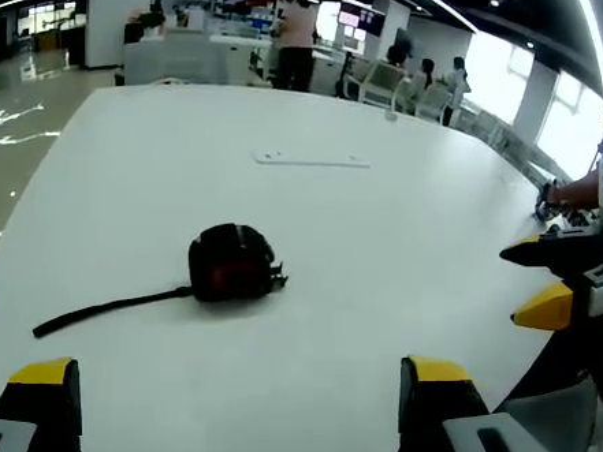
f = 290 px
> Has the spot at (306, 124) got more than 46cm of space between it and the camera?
Yes.
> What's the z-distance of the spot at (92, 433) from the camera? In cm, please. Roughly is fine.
Approximately 15cm.
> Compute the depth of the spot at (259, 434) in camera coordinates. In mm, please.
Approximately 206mm.
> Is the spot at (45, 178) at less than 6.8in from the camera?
No.
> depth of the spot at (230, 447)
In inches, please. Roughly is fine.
Approximately 7in.
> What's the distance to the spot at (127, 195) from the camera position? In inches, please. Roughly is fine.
Approximately 15in.
